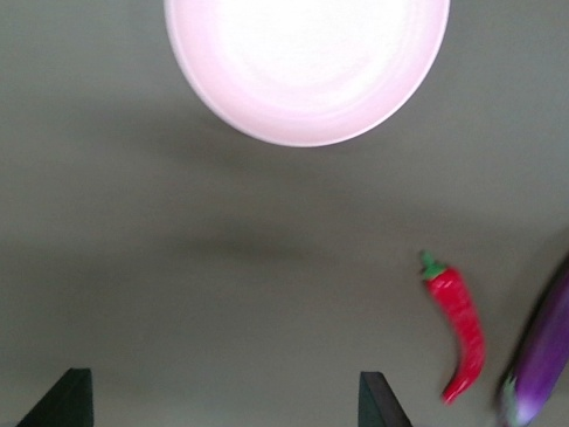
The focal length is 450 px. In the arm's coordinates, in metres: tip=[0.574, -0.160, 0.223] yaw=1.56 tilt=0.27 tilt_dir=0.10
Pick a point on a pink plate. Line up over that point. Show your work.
Pink plate: at (305, 27)
Where the gripper would land: (233, 186)
Error right in the image: about 0.059 m
Error up in the image: about 0.123 m
Image right, in the arm's axes = (cos(yaw), sin(yaw)) = (cos(1.56), sin(1.56)) = (0.011, 1.000)
Image up, in the arm's axes = (-sin(yaw), cos(yaw)) = (-1.000, 0.011)
Move = error right * image right + error up * image up = 0.059 * (0.011, 1.000) + 0.123 * (-1.000, 0.011) = (-0.122, 0.060) m
Goal = tip + move = (0.574, -0.160) + (-0.122, 0.060) = (0.452, -0.100) m
Length of the move = sqrt((-0.122)^2 + 0.060^2) = 0.136 m
Lined up to begin with (within 0.02 m)? 0.136 >= 0.02, so no
